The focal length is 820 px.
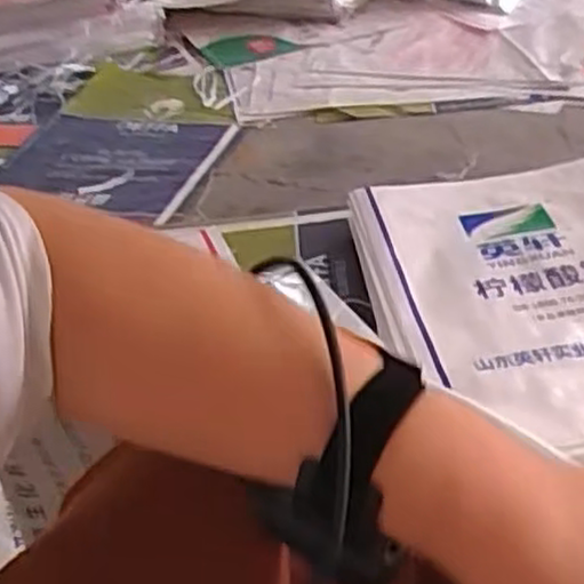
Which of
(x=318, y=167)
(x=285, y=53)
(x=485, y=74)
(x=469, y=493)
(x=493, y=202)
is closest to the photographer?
(x=469, y=493)

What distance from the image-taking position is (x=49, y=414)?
66.4cm

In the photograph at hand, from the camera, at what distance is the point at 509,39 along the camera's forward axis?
95.75 inches

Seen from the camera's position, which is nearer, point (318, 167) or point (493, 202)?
point (493, 202)

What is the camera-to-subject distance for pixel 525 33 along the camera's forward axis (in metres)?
2.432

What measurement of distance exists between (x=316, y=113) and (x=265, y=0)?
76.6cm

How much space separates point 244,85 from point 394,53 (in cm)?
46.1

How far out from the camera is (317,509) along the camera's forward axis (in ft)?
1.177

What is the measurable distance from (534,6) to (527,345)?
1.835m

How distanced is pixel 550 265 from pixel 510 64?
1100mm

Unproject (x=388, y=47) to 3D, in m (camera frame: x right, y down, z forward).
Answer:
(0.291, -0.722, 2.526)

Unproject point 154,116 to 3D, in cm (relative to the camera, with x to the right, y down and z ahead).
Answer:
(-37.3, -47.8, 236.2)

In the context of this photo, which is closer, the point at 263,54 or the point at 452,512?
the point at 452,512

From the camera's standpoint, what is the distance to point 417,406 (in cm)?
33.3

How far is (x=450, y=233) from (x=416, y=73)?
946mm

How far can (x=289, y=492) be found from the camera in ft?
1.212

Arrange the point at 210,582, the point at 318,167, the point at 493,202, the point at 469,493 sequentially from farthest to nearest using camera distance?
1. the point at 318,167
2. the point at 493,202
3. the point at 210,582
4. the point at 469,493

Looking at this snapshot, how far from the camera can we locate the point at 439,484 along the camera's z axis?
12.62 inches

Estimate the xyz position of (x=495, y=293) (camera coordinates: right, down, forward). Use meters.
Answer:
(0.334, 0.003, 1.338)

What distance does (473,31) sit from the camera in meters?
2.560

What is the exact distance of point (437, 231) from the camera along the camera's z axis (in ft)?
5.106

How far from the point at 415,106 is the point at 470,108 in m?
0.142

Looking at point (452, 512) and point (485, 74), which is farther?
point (485, 74)
